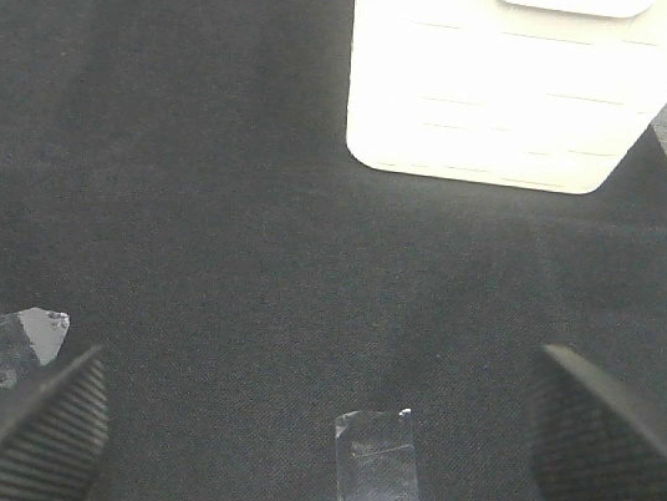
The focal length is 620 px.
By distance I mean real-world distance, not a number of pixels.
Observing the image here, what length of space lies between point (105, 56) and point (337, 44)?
215 mm

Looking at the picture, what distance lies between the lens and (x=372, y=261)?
44.6 centimetres

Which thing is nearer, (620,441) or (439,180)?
(620,441)

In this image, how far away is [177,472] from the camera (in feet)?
1.129

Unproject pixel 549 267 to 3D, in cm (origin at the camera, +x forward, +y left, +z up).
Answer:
(46.1, -15.7, -1.2)

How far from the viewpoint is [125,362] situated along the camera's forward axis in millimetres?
378

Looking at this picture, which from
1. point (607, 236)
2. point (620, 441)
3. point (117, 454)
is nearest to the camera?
point (620, 441)

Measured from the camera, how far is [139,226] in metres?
0.440

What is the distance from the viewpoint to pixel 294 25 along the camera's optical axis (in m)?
0.608

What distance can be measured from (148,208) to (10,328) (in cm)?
12.2

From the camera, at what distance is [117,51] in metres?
0.555

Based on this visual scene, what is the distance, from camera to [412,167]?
1.628 ft

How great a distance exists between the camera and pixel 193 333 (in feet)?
1.296

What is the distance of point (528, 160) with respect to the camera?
0.481 meters

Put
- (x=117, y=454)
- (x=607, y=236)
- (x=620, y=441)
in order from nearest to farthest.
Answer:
(x=620, y=441) → (x=117, y=454) → (x=607, y=236)

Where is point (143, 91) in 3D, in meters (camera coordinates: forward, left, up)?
(0.526, 0.162, 0.136)

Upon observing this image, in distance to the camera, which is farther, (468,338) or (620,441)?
(468,338)

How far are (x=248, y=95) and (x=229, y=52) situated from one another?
0.062 m

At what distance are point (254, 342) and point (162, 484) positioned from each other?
0.098 meters

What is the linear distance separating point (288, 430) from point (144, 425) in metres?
0.081

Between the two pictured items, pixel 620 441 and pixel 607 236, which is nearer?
pixel 620 441

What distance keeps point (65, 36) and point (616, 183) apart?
0.499 meters

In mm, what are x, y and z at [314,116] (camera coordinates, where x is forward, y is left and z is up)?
(532, 17, 115)
